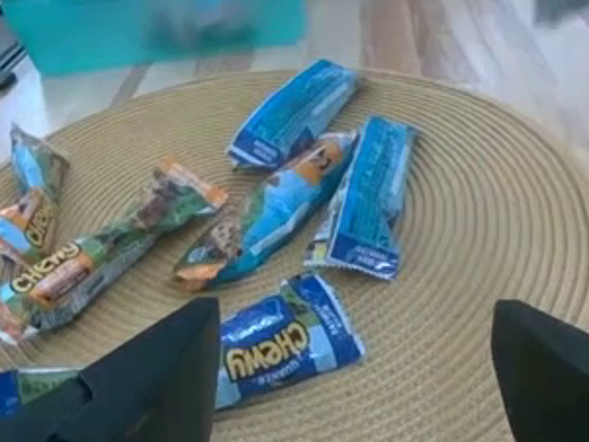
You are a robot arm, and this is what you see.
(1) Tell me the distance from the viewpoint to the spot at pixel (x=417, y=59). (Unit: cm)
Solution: Around 47 centimetres.
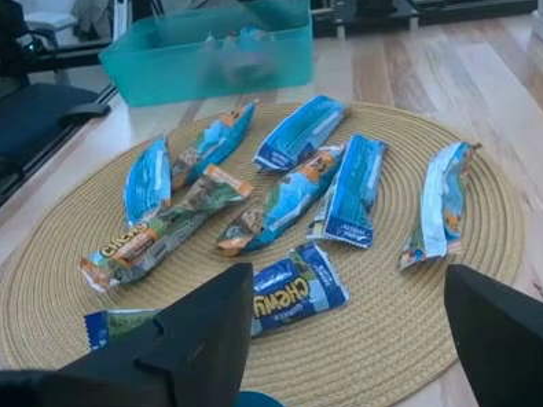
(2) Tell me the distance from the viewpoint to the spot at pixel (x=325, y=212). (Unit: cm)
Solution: Around 29 centimetres.
